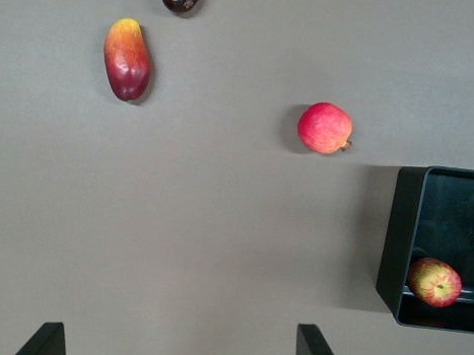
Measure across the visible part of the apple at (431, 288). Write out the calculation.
Real size ≈ 7.1 cm
Edges: (424, 303), (444, 263)
Size in the image = √((444 - 424)² + (303 - 263)²) = 45 px
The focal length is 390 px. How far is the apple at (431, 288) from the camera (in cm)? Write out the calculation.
Distance = focal length × real size / size in the image = 390 × 7.1 / 45 = 61.5 cm
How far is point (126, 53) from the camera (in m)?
0.581
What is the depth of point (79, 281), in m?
0.699
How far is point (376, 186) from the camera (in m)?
0.654
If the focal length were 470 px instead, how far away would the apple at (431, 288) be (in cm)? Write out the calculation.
Distance = focal length × real size / size in the image = 470 × 7.1 / 45 = 74.2 cm
